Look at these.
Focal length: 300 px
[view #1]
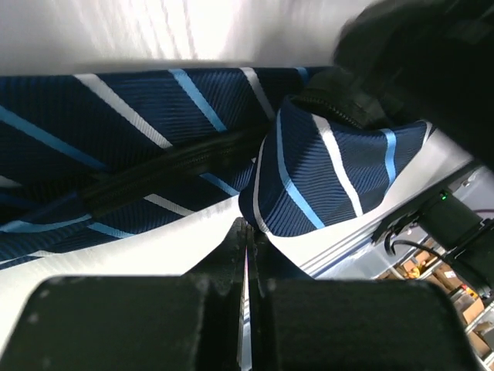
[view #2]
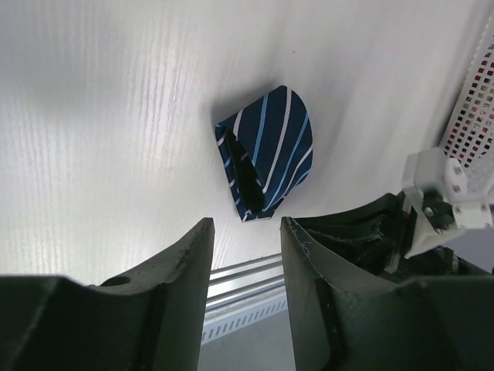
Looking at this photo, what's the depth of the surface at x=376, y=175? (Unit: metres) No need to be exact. 0.44 m.
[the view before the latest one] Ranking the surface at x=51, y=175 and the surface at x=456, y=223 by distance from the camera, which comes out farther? The surface at x=456, y=223.
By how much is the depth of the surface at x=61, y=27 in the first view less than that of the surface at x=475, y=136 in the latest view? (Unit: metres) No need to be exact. 0.38 m.
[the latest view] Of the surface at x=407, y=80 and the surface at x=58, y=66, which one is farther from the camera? The surface at x=407, y=80.
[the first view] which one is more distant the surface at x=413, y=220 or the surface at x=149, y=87 The surface at x=413, y=220.
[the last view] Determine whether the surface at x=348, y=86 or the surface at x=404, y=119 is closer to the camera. The surface at x=348, y=86.
